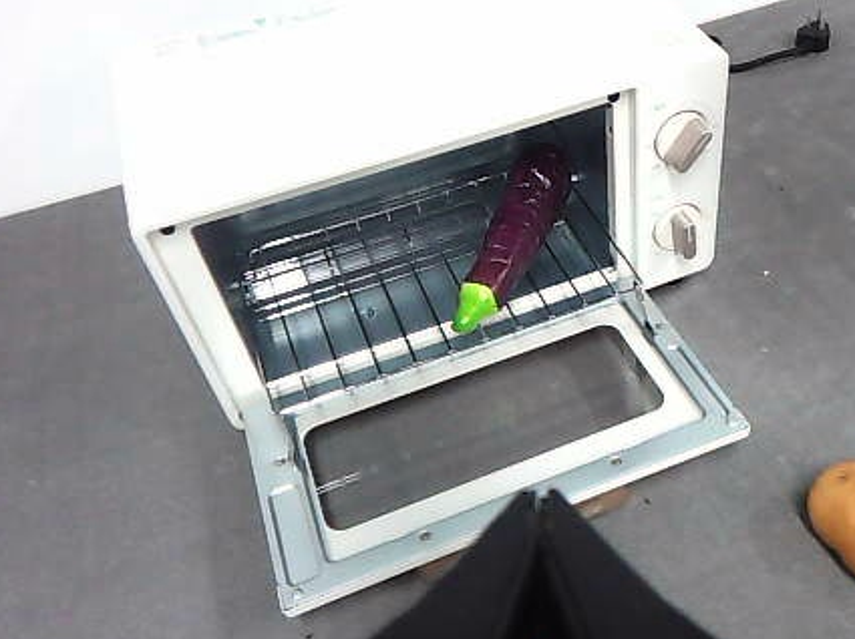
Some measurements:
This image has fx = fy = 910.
the eggplant at (514, 224) - width - 3.7 cm
depth at the eggplant at (514, 224) - 61.1 cm
the oven at (405, 65) camera depth - 57.1 cm
